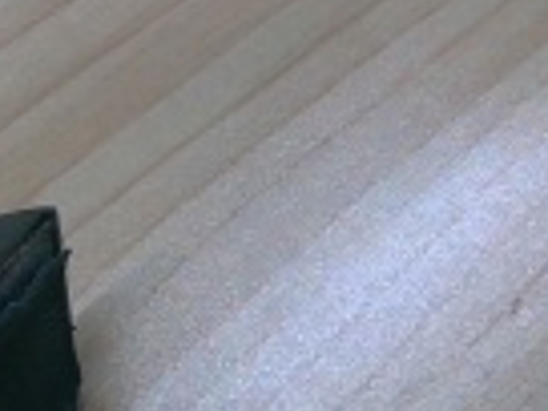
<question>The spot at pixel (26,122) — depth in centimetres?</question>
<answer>12.3 cm</answer>
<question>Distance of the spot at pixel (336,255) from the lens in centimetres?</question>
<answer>11.0 cm</answer>
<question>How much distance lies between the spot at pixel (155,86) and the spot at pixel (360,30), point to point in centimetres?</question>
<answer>3.0 cm</answer>
